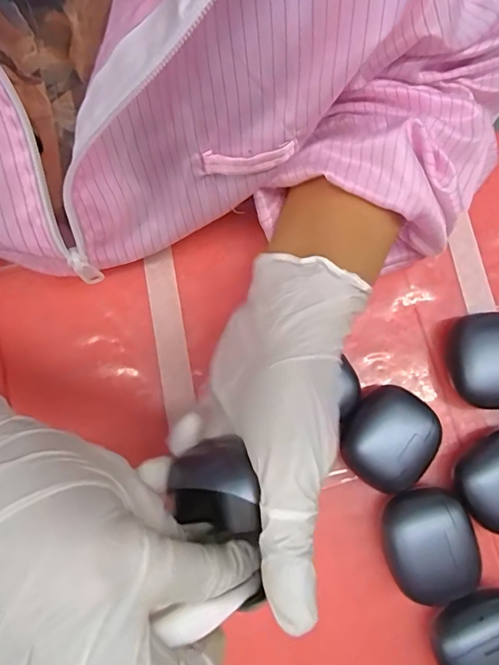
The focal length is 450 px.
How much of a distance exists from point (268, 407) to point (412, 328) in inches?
6.20

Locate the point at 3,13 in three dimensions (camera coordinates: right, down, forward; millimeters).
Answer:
(-95, -123, 167)

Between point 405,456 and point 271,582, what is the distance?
114 mm

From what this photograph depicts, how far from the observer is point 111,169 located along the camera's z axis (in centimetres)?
20.5

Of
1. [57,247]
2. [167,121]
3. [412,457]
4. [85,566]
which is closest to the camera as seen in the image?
[85,566]

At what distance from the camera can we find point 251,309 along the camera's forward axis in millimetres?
201

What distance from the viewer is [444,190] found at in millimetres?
222

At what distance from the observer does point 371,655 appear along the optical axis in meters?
0.267

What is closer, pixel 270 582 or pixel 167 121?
pixel 270 582

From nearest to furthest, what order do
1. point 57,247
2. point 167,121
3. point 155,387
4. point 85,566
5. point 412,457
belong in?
1. point 85,566
2. point 167,121
3. point 57,247
4. point 412,457
5. point 155,387

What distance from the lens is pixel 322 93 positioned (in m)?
0.173

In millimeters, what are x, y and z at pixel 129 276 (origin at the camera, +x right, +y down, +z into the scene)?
(-80, -38, 298)

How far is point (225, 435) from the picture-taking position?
22.2 cm

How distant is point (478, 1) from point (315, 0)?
0.113 metres

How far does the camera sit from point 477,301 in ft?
0.959

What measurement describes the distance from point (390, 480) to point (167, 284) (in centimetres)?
18.1

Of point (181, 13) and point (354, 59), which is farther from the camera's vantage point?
point (354, 59)

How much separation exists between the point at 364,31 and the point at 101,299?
0.220m

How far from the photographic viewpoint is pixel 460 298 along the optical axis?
29.4 centimetres

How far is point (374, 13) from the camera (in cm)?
14.8

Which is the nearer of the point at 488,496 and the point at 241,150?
the point at 241,150

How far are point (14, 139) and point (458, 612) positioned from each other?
1.071 ft

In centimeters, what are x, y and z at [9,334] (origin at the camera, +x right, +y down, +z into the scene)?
(-15.6, 0.1, 29.5)
